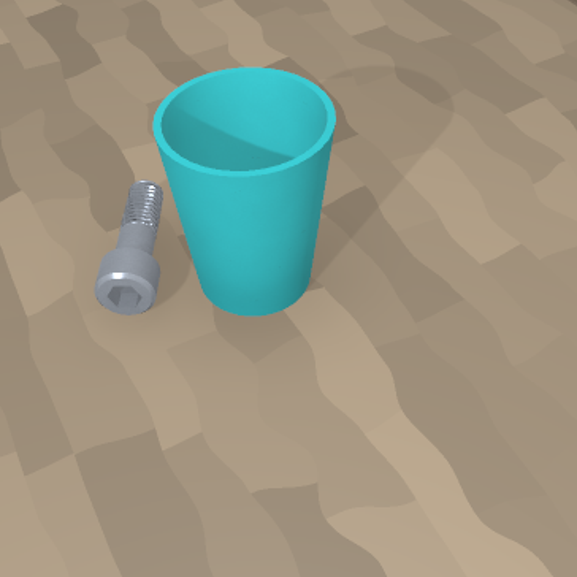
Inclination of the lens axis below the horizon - 47 degrees
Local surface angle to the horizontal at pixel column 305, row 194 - 83 degrees
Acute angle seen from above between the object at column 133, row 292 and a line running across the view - 88 degrees
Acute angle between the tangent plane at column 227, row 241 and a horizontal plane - 83 degrees
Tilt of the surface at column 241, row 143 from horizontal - 83 degrees
